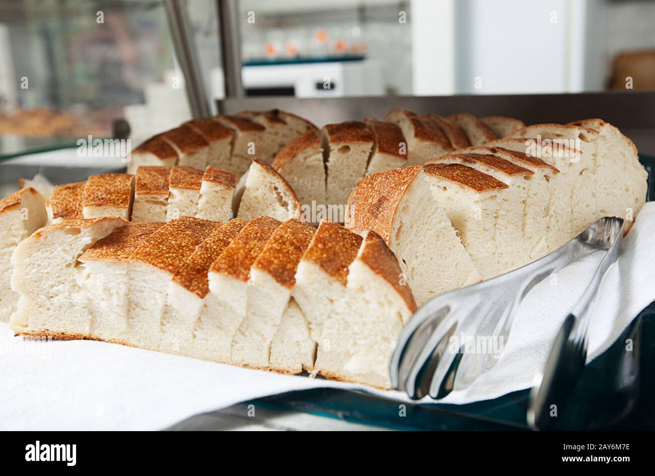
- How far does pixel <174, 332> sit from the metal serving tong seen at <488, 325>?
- Approximately 22.2 centimeters
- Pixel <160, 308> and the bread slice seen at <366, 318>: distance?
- Approximately 15.1 centimeters
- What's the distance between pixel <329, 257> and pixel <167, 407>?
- Approximately 14.3 centimeters
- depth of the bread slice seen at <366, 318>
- Approximately 57.5 centimeters
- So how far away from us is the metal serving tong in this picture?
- Approximately 57.2 centimeters
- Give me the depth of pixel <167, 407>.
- Approximately 54.7 centimeters
